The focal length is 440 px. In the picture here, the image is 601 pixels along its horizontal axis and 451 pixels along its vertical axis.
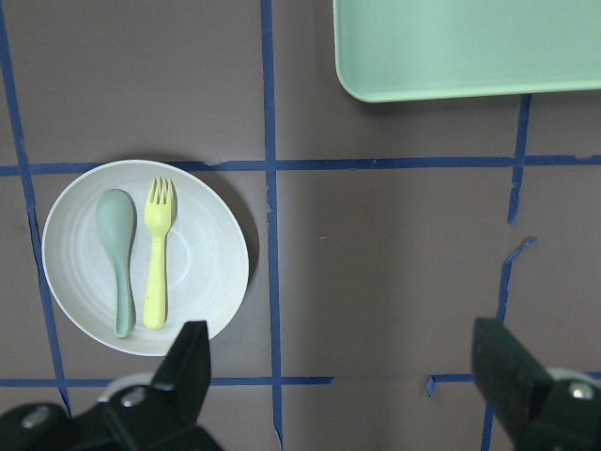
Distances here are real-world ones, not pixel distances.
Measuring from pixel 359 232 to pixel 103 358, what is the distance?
0.309m

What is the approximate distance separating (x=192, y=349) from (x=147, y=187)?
0.338 metres

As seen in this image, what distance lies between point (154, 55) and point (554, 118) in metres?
0.375

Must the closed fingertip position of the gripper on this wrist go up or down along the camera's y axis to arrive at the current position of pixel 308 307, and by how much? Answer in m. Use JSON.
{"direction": "down", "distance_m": 0.049}

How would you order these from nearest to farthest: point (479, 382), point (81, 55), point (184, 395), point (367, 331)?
point (184, 395), point (479, 382), point (81, 55), point (367, 331)

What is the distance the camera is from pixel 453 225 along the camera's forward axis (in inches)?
17.22

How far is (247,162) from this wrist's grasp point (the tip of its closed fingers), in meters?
0.291

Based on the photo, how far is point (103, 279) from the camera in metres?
0.453

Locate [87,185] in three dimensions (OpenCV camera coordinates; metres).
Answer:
(-0.211, -0.037, 0.421)

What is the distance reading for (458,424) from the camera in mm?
495

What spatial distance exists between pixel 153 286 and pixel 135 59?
0.217 m

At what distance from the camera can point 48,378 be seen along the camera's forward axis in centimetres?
48.4

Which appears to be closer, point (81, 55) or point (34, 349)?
point (81, 55)

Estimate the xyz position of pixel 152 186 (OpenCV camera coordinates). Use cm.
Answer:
(-15.0, -3.6, 42.2)

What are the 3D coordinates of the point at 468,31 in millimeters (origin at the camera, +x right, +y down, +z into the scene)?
(143, -172, 391)

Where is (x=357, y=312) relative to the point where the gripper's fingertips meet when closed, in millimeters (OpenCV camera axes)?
(40, 54, 303)

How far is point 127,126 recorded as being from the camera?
16.37 inches

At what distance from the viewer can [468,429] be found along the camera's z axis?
497mm

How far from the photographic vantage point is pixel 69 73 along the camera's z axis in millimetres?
403

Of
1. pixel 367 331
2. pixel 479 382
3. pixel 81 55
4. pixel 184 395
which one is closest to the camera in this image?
pixel 184 395

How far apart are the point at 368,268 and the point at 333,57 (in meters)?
0.206

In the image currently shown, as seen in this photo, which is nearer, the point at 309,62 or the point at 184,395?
the point at 184,395

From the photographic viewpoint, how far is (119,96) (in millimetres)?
409

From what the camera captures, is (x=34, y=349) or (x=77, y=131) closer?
(x=77, y=131)

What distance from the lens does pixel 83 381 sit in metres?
0.485

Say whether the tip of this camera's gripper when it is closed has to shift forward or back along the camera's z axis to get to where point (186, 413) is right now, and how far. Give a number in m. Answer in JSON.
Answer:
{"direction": "back", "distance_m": 0.044}

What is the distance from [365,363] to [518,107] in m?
0.300
